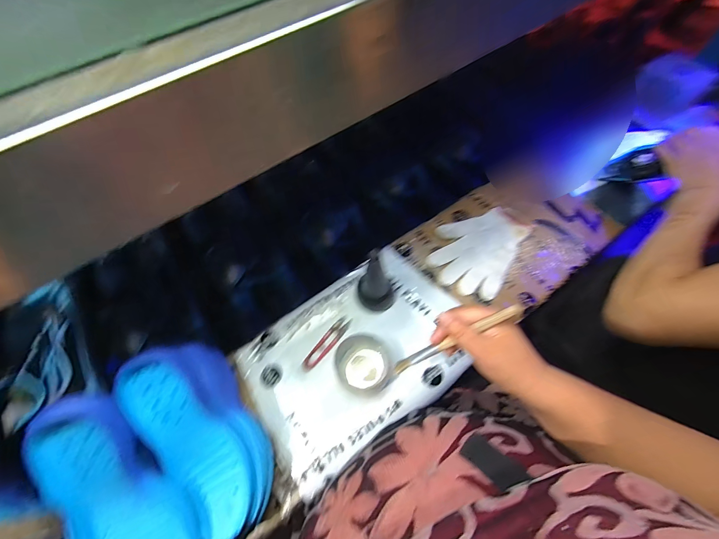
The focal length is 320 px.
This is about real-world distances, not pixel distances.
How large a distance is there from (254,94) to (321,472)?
68.5cm

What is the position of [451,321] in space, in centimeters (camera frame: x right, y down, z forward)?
(9.7, 5.5, 34.0)

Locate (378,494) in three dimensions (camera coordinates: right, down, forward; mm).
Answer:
(18, 209, 300)

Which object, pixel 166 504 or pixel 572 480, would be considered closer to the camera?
pixel 572 480

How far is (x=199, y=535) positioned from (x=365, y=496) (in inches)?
8.39

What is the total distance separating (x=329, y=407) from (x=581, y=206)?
2.099 ft

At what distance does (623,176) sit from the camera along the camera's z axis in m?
0.643

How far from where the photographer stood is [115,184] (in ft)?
1.920

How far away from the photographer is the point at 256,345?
1.767 feet

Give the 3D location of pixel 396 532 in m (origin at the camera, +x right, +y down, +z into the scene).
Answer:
(0.031, 0.216, 0.265)

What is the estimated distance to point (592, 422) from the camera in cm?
30.7

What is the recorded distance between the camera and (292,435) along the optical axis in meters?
0.474

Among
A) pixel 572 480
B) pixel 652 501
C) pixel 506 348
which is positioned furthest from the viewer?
pixel 506 348

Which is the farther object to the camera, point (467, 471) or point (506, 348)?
point (506, 348)

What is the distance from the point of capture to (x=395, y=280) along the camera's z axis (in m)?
0.581

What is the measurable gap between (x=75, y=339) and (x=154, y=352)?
13.36 inches

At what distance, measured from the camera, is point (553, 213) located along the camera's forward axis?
0.657m

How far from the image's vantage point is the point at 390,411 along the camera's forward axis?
477mm

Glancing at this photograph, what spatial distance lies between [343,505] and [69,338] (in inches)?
23.60

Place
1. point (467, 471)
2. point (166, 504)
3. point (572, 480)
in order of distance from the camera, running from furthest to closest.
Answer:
point (166, 504), point (467, 471), point (572, 480)

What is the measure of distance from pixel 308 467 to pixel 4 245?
54.2 centimetres

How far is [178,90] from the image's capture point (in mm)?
602
